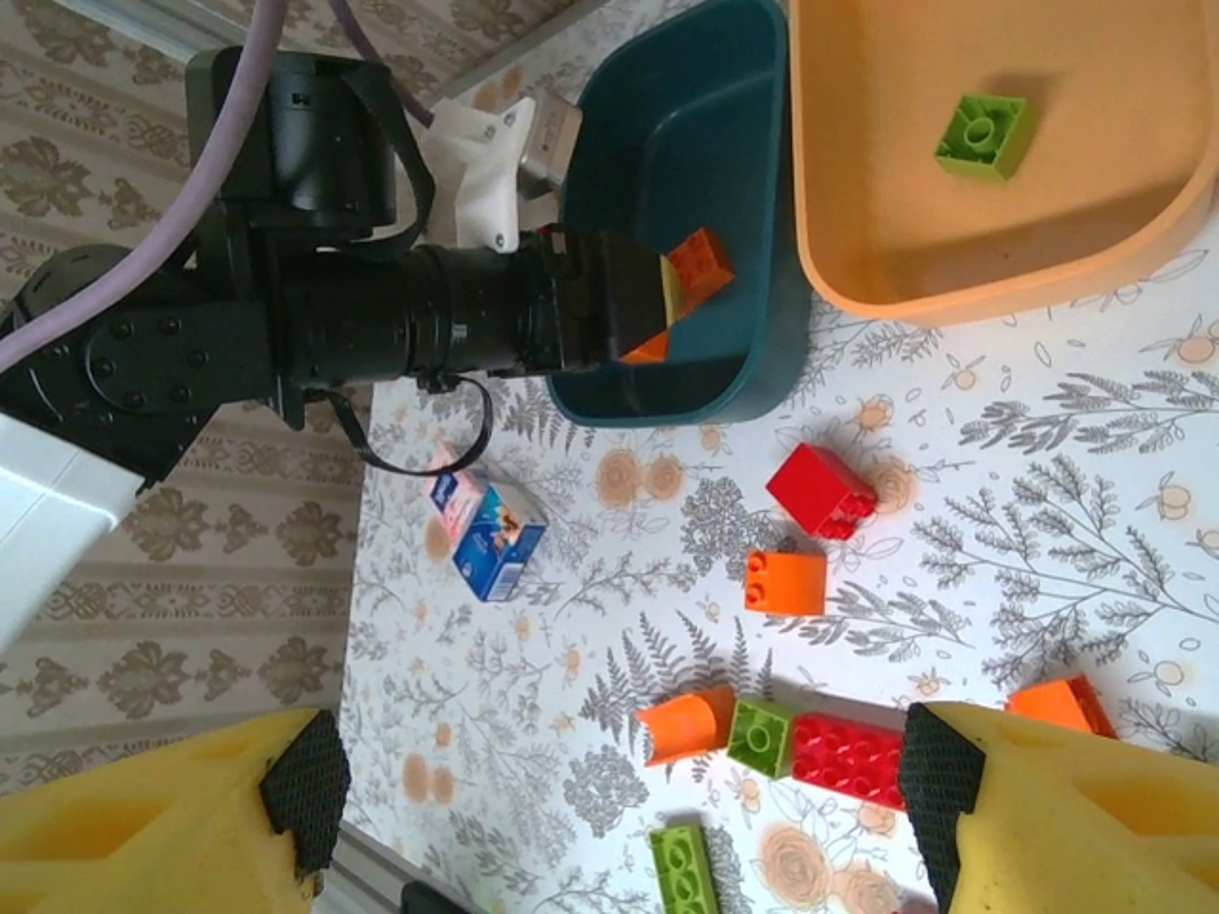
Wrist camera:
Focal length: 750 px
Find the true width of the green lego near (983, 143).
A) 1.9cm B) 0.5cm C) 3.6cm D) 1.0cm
C
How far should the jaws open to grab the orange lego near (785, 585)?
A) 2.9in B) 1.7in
B
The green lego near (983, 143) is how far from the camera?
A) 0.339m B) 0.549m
A
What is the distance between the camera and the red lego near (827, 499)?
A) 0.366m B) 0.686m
A
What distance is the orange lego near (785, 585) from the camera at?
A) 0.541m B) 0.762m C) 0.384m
C
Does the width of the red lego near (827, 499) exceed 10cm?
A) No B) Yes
A
